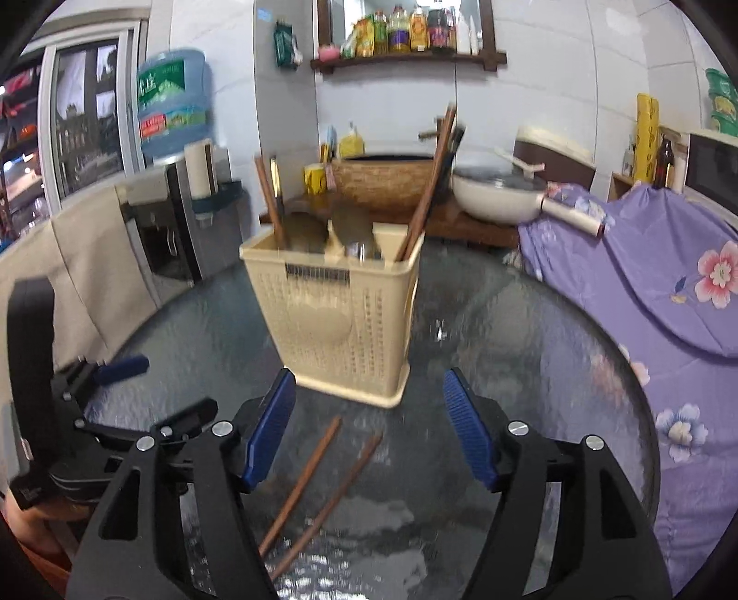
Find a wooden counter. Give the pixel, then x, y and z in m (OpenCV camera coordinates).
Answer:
(473,229), at (0.268, -0.175, 0.680)

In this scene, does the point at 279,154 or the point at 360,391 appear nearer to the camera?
the point at 360,391

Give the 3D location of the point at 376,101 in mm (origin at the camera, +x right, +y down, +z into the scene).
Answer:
(31, -801, 958)

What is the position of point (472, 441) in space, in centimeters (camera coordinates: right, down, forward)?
(3.4, 4.7, 8.1)

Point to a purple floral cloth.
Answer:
(646, 277)

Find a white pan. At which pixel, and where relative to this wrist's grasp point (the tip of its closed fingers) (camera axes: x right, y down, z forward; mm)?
[498,196], offset (324, -288, 496)

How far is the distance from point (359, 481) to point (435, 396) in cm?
11.9

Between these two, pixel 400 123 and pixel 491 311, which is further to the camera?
pixel 400 123

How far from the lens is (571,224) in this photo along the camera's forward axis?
551mm

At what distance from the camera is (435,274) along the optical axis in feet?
1.608

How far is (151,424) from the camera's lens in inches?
9.22

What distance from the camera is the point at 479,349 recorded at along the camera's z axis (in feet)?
1.085

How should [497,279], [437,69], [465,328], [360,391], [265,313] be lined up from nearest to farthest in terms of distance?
[265,313] → [360,391] → [465,328] → [497,279] → [437,69]

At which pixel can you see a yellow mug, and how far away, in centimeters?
[315,179], 104.3 centimeters

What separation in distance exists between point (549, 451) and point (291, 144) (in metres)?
1.148

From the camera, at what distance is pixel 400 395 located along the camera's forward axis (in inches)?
10.81

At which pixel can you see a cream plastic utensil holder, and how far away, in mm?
(342, 314), 216 mm

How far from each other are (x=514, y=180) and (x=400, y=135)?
0.575 meters

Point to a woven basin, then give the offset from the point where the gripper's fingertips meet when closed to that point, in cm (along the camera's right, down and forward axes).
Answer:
(388, 178), offset (5.2, -35.8, 58.8)

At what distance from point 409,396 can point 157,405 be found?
303mm

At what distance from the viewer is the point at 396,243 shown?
0.241 metres

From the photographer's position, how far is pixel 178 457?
0.203ft

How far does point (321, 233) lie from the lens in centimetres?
25.0
